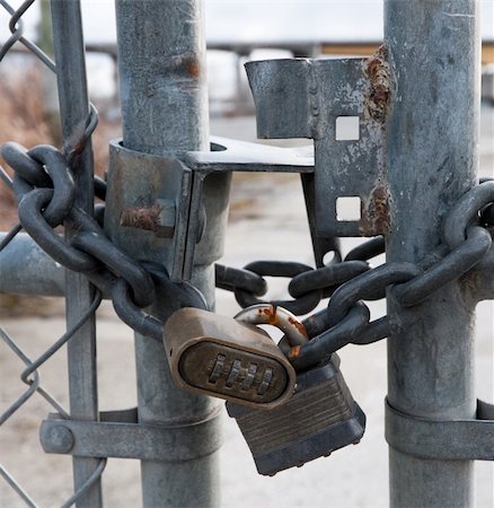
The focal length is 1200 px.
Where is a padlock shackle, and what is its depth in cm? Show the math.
Pixel: (276, 321)
Endpoints: (245, 308), (308, 336)
Apparent size = √((308 − 245)² + (336 − 308)²) = 69 px
True size ≈ 3.1 cm
Depth = focal length × true size ÷ apparent size = 1200 × 3.1 ÷ 69 = 53.9 cm
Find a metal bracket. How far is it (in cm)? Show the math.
Pixel: (325, 123)
Endpoints: (300, 60), (377, 234)
Apparent size = √((377 − 300)² + (234 − 60)²) = 190 px
True size ≈ 8.3 cm
Depth = focal length × true size ÷ apparent size = 1200 × 8.3 ÷ 190 = 52.4 cm
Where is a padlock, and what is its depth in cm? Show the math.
Pixel: (302, 421)
Endpoints: (250, 449), (351, 395)
Apparent size = √((351 − 250)² + (449 − 395)²) = 115 px
True size ≈ 5.2 cm
Depth = focal length × true size ÷ apparent size = 1200 × 5.2 ÷ 115 = 54.3 cm
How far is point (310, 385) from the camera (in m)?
0.539
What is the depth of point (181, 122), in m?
0.546
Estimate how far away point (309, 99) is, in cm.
52.2
